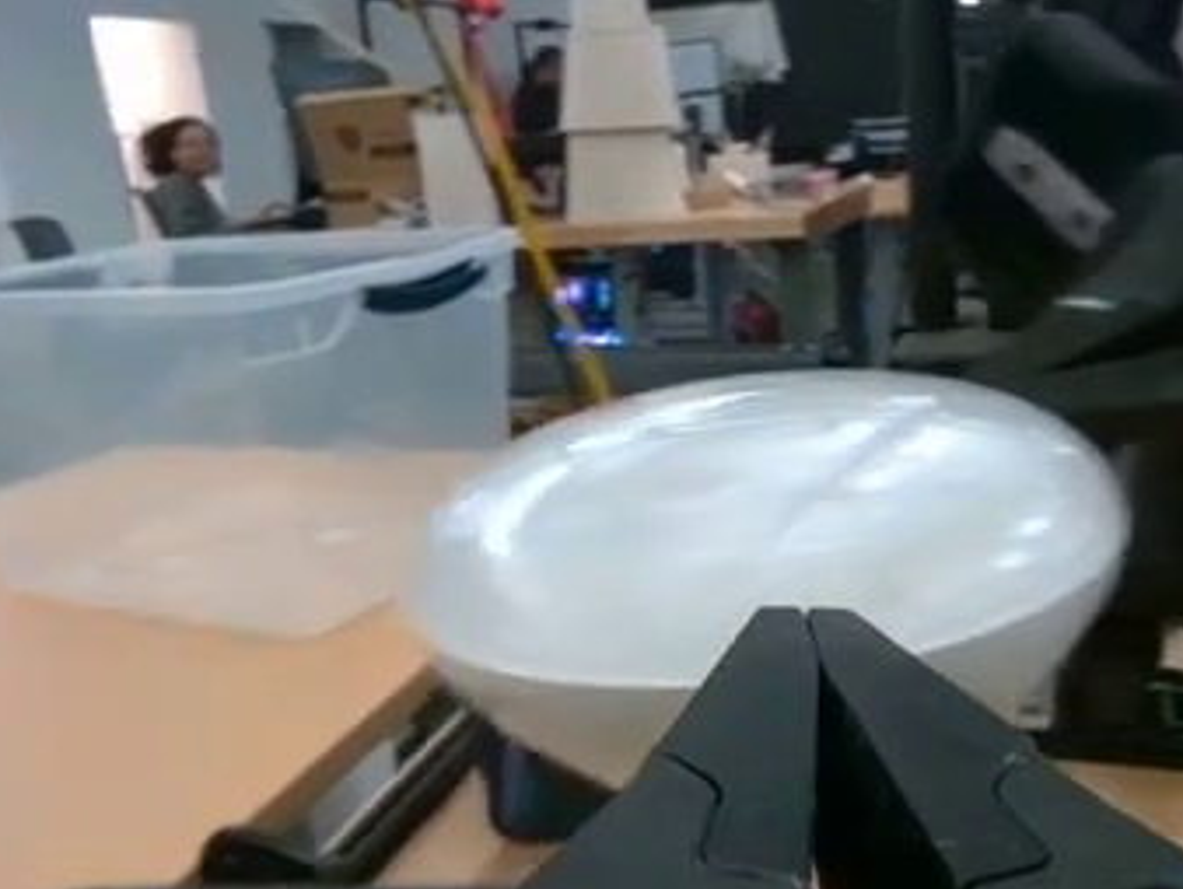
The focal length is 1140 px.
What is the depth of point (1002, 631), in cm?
12.5
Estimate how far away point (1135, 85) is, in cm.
25.6
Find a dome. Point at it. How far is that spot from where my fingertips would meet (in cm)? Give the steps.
Where the fingertips would meet: at (821, 668), depth ≈ 11.0 cm
Dome: at (778, 544), depth ≈ 14.1 cm
Forward = object depth − fingertip depth = 14.1 − 11.0 = 3.1 cm
Right of the fingertips ≈ -0.2 cm
Down from the fingertips ≈ -1.0 cm
Total distance = √(forward² + right² + down²) = √(3.1² + (-0.2)² + (-1.0)²) = 3.3 cm
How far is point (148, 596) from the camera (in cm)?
86.7
